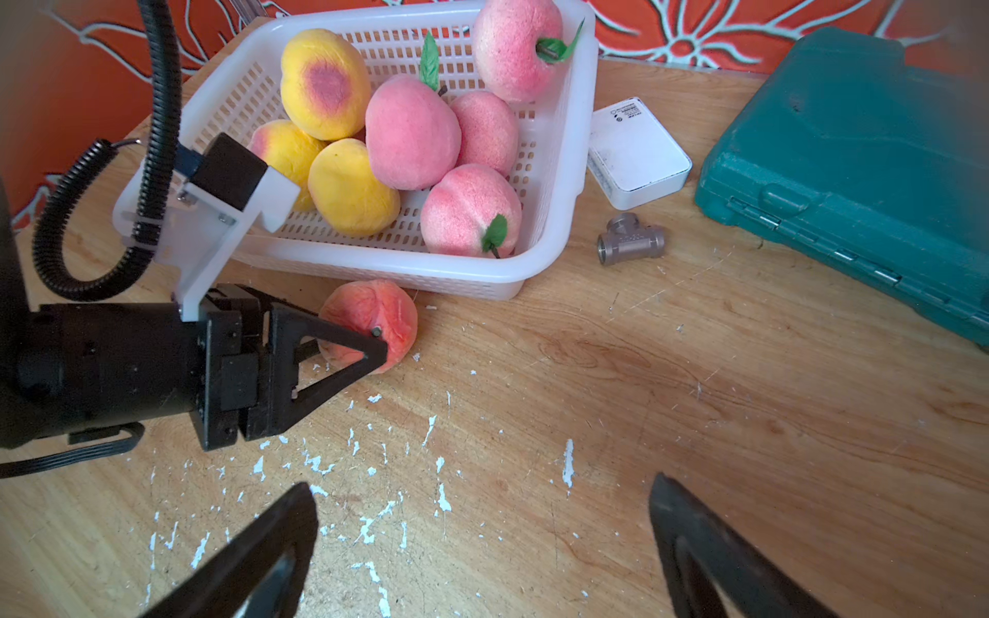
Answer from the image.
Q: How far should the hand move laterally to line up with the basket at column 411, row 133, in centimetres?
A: Left: 5.4 cm.
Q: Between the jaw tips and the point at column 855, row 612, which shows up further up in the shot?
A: The jaw tips.
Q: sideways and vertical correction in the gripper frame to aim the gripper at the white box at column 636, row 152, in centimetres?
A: Right: 13.8 cm, up: 6.0 cm.
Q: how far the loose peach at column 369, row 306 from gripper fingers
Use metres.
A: Approximately 0.174 m.
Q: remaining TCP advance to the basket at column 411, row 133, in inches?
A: Approximately 8.2 in.
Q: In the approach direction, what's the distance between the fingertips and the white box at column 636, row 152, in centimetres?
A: Approximately 28.0 cm.
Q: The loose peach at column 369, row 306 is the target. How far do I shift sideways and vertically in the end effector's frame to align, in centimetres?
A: Left: 8.2 cm, down: 2.3 cm.
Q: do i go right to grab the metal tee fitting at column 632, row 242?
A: Yes.
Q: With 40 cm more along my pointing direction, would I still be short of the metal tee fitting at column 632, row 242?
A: No.
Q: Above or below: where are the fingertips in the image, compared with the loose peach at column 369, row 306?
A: Below.
